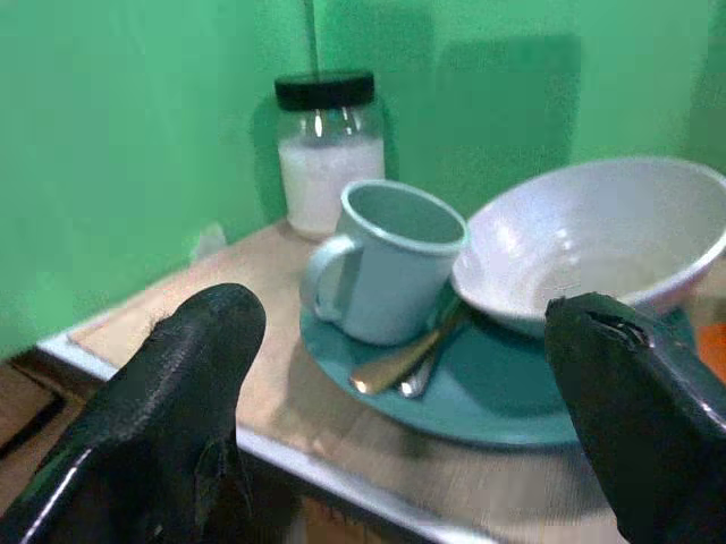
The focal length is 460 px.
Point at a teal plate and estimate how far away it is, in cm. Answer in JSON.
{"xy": [492, 396], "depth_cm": 23.7}
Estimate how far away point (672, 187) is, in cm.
25.4
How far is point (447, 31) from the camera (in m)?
0.380
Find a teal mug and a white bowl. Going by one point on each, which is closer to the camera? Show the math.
Teal mug: at (391, 252), depth ≈ 23.2 cm
White bowl: at (629, 229), depth ≈ 27.7 cm
Comparison: 23.2 < 27.7
Answer: teal mug
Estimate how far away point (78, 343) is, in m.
0.317
